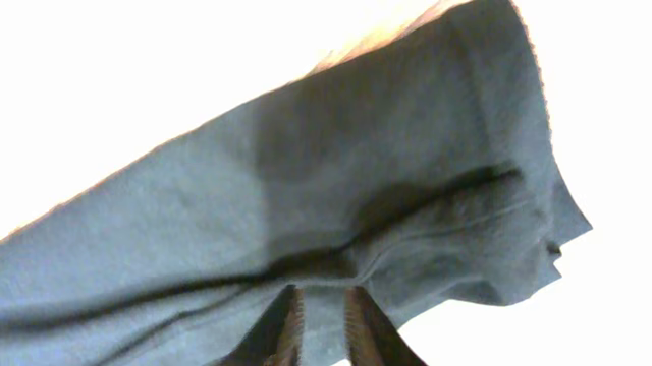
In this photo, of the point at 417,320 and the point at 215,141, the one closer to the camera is the point at 215,141.
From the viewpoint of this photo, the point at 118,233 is 6.1 inches away.
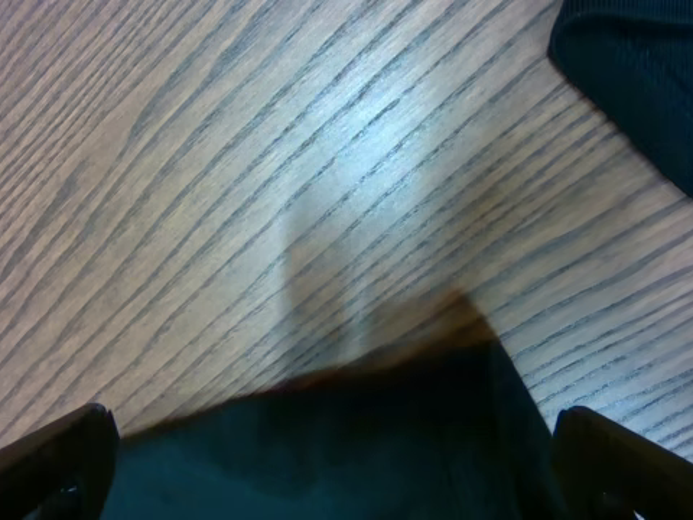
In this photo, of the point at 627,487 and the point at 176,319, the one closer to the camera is the point at 627,487.
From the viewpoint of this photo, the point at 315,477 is 7.1 inches away.
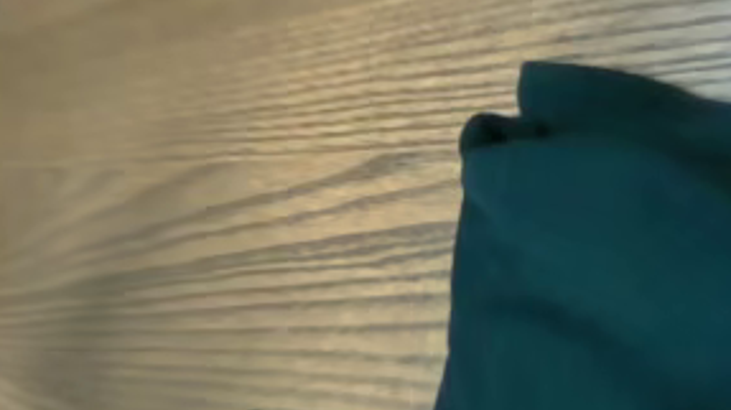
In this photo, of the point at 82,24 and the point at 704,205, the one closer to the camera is the point at 704,205.
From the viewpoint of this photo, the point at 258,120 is 13.1 inches away.
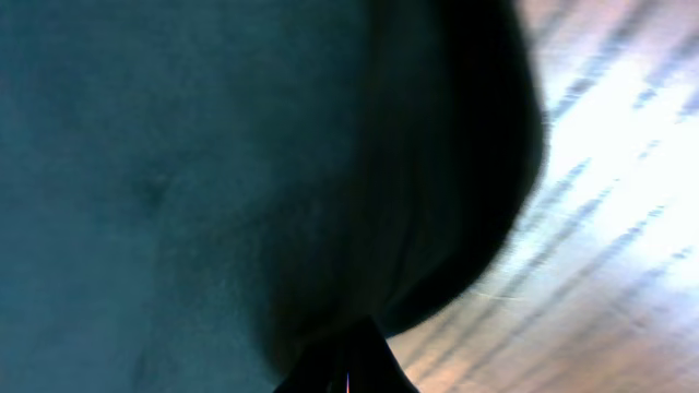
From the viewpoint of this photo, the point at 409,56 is 2.8 inches away.
